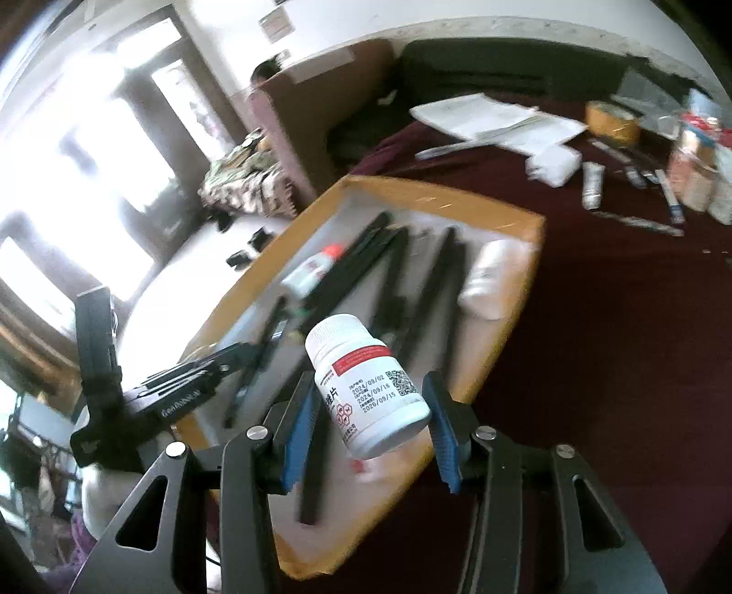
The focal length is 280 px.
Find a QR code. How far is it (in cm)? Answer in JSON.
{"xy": [400, 380], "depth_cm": 10.3}
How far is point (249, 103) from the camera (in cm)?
92.5
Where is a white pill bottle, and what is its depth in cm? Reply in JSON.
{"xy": [377, 409], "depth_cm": 9.3}
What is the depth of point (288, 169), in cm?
125.2
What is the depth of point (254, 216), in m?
2.04
